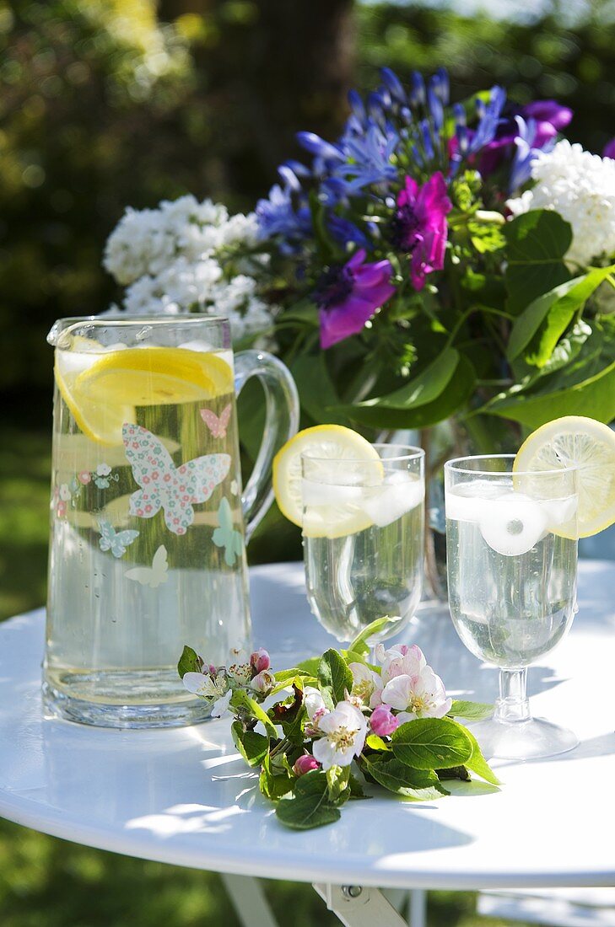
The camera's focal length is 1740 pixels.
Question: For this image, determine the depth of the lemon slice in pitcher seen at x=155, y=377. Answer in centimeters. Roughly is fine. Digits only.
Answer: 97

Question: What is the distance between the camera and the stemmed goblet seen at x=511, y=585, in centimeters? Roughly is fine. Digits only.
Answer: 91

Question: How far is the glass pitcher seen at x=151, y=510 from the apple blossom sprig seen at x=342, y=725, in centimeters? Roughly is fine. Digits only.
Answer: 19

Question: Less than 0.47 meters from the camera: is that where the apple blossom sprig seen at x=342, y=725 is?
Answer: No

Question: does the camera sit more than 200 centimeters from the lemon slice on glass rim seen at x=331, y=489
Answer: No

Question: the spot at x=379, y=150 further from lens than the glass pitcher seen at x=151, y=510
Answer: Yes

